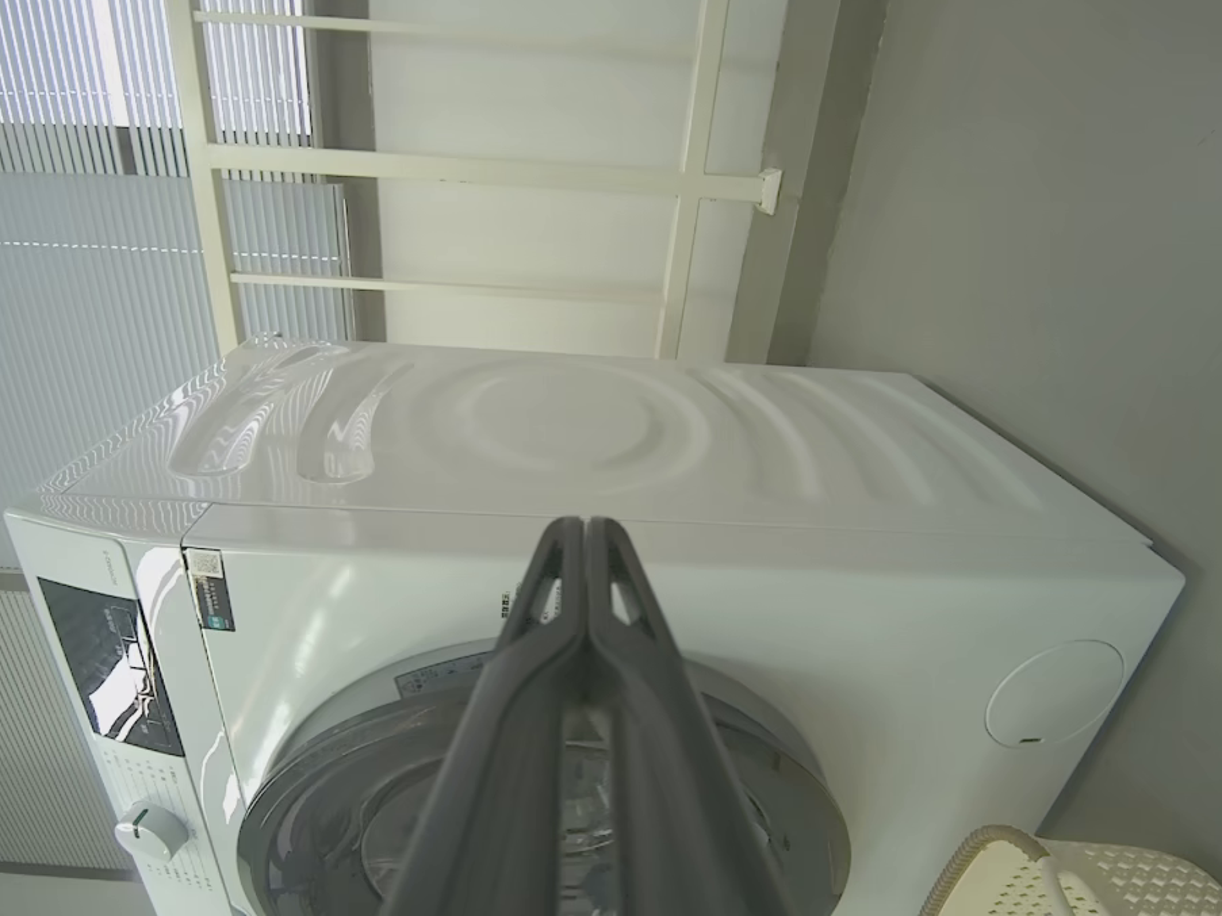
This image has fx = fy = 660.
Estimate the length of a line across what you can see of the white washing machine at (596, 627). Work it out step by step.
Real size ≈ 75.8 cm
Opposite edges: (46, 627), (1157, 627)
Size in pixels = 1157 - 46 = 1111 px
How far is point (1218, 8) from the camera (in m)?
0.403
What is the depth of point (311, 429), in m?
0.546
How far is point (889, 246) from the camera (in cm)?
84.4
